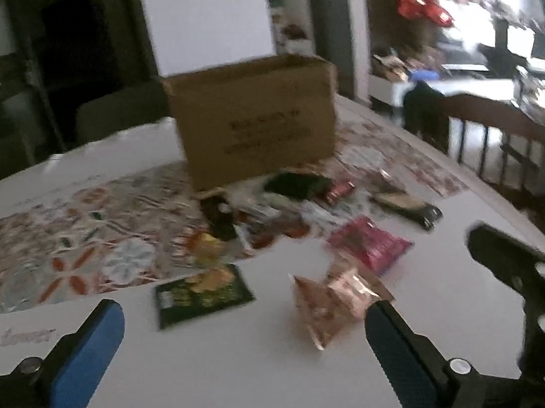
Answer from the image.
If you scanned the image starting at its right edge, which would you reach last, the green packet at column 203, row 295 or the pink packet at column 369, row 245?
the green packet

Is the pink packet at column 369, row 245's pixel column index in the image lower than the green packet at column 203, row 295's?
no

